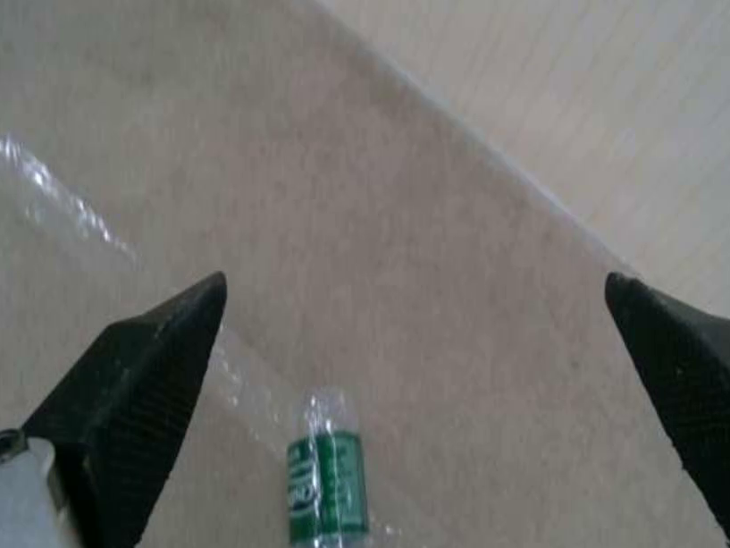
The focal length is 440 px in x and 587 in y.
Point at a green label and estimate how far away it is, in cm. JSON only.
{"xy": [325, 462], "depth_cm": 32.8}
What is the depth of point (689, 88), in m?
0.485
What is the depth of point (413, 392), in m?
0.424
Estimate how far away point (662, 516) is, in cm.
46.0
